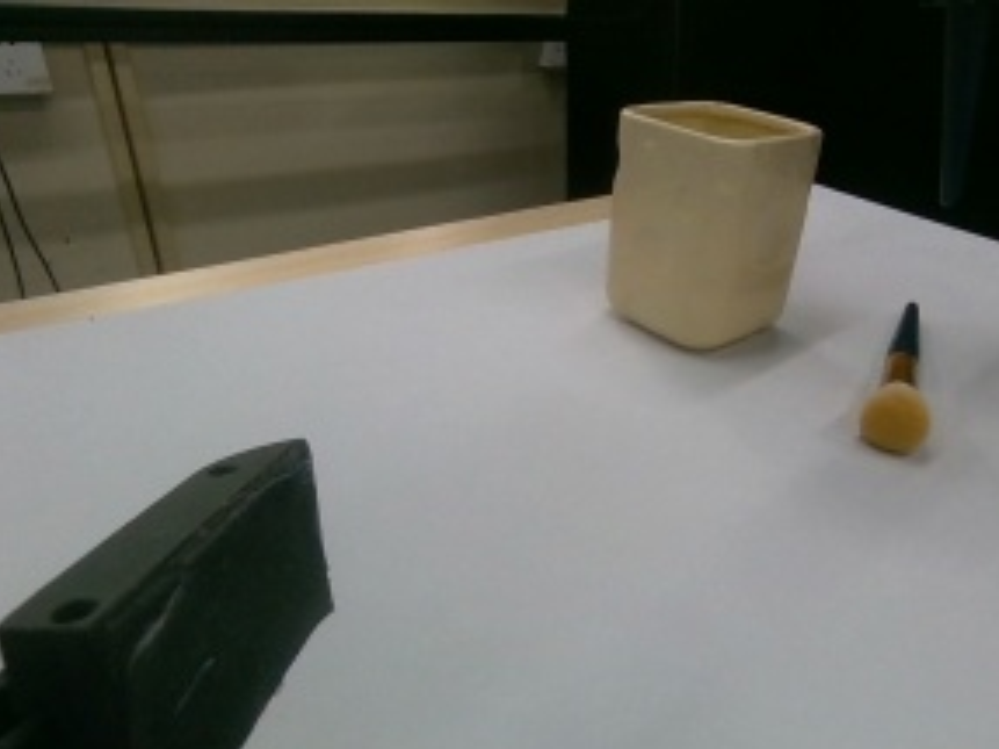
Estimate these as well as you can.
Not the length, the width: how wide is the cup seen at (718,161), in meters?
0.094
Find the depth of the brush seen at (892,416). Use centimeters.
31.9
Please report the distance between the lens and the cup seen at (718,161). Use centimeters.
33.8
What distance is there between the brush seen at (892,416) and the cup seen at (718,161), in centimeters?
13.5
